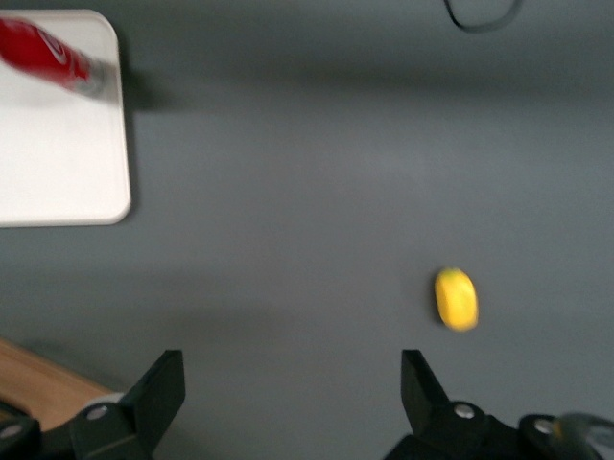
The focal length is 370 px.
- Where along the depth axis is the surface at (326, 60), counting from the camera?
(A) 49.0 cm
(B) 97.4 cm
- A
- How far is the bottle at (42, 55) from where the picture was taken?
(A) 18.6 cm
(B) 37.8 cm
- B
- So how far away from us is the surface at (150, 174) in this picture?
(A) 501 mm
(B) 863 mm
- A
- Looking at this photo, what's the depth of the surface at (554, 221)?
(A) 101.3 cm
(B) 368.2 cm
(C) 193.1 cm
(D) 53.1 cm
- D
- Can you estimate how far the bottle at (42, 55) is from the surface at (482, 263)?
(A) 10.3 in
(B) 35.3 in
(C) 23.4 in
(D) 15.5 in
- C
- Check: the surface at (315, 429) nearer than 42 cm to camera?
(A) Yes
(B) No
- B
